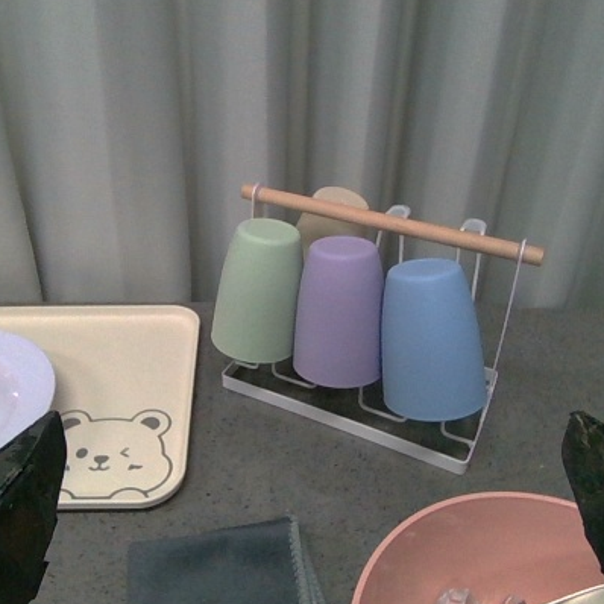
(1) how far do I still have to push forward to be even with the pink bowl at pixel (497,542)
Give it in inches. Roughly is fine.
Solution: 6 in along the approach axis.
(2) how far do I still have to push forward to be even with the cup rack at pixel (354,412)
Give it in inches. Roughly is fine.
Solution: 13 in along the approach axis.
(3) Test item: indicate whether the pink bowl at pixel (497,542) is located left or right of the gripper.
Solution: Easy: right.
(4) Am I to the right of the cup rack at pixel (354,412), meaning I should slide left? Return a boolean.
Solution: false
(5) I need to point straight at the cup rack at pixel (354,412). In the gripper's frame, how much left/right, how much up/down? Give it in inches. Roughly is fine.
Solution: It's 3 in right and 11 in down in the gripper's frame.
